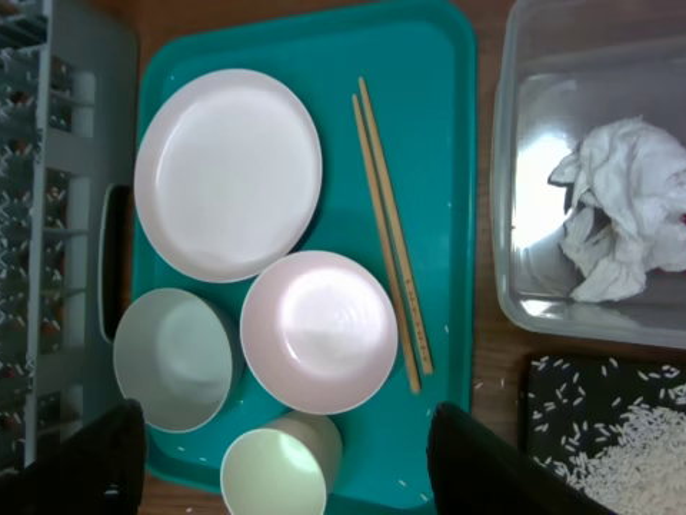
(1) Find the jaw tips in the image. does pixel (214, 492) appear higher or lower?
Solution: lower
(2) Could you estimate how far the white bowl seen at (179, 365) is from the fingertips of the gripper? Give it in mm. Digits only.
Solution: 363
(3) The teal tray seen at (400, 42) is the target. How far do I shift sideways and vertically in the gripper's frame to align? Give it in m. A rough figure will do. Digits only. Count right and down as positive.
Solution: [0.09, -0.07]
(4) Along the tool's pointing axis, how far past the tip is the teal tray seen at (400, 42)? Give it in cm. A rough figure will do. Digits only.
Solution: 34
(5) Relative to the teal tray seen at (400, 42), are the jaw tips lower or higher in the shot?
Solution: lower
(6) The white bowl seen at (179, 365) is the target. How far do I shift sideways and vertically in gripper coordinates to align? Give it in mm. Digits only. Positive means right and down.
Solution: [-101, 205]
